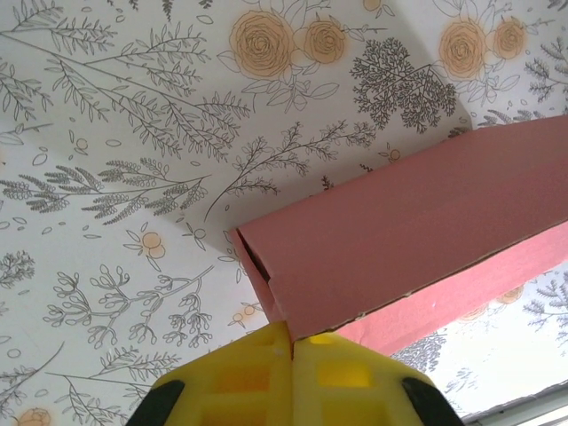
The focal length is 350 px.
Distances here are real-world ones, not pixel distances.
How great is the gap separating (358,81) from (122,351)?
0.234m

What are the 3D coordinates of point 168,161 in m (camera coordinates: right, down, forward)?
(-0.072, -0.031, 0.209)

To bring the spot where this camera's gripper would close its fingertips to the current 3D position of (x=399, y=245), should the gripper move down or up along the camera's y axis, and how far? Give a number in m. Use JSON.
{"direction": "up", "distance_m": 0.024}

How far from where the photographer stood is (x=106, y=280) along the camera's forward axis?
0.691 ft

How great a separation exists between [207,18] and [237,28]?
0.060 feet

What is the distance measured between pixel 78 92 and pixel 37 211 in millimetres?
71

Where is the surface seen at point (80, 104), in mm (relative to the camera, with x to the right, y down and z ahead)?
(-116, -62, 193)

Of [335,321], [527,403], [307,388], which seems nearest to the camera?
[307,388]

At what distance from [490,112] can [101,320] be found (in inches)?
12.26

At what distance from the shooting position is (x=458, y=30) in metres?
0.245

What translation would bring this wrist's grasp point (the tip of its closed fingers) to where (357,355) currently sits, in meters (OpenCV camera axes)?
(0.013, -0.005, -0.022)

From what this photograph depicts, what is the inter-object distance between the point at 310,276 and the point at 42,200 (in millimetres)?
174

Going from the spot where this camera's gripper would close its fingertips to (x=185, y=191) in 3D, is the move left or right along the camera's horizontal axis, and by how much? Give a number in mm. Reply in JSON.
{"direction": "left", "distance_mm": 65}

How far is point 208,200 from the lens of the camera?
0.219 meters

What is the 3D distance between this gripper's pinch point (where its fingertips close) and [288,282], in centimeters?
1.7

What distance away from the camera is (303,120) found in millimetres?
227

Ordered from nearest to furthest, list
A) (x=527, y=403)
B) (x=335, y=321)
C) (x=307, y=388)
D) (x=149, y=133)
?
(x=307, y=388)
(x=335, y=321)
(x=149, y=133)
(x=527, y=403)

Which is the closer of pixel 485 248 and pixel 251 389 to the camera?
pixel 251 389

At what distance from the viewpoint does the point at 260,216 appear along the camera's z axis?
0.229m

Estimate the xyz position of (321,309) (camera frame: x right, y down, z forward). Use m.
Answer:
(0.009, 0.025, 0.092)

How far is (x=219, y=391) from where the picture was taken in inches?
2.64

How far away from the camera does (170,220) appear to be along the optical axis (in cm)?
21.5

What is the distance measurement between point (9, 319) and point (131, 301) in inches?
2.64

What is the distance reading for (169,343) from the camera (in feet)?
0.744

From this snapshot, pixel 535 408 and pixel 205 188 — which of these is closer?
pixel 205 188

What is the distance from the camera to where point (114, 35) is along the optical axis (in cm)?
19.2

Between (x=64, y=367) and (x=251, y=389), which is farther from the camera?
(x=64, y=367)
